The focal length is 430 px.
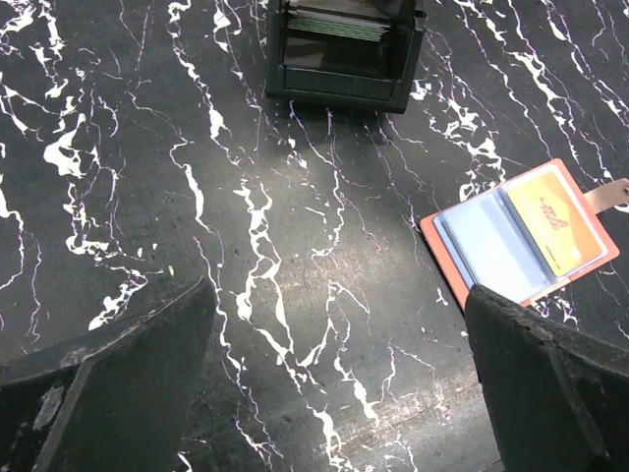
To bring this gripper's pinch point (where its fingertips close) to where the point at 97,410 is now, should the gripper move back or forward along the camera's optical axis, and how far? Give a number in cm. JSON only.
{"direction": "back", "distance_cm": 6.5}

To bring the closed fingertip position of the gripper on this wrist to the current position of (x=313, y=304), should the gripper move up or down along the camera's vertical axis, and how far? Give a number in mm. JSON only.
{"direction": "down", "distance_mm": 35}

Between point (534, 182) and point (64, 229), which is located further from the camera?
point (534, 182)

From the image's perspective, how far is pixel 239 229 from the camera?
0.35m

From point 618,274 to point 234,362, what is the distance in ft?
1.12

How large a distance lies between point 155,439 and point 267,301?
0.23 meters

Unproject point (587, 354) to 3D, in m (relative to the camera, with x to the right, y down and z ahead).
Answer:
(0.054, 0.024, 0.080)

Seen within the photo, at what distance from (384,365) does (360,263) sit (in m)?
0.08

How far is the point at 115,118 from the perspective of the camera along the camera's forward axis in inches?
14.66

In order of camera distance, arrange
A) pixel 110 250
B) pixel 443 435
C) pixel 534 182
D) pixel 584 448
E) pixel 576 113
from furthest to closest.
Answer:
1. pixel 576 113
2. pixel 534 182
3. pixel 110 250
4. pixel 443 435
5. pixel 584 448

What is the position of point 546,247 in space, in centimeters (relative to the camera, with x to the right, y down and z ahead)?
(20.1, 1.0, 35.3)

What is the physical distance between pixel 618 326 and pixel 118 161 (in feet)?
1.48

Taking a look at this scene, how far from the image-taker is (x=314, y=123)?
38.5cm

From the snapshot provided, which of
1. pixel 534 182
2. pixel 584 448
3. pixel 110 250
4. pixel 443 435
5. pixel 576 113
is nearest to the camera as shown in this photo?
pixel 584 448

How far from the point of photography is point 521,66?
42.0 cm

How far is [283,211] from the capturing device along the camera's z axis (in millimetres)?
359

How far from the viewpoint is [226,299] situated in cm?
33.6

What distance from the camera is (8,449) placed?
6.3cm

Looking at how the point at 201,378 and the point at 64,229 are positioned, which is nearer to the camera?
the point at 201,378

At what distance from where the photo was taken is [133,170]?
360 mm

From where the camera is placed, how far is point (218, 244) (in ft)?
1.14

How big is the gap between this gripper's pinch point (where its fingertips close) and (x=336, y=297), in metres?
0.20

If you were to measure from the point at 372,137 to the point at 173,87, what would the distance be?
0.599ft

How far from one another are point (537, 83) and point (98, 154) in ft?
1.37

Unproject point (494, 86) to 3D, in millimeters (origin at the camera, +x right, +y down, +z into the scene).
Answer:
(179, -149, 410)

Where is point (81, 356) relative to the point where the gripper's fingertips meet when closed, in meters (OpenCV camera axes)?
(-0.054, 0.005, -0.063)

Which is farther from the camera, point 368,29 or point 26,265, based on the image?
point 368,29
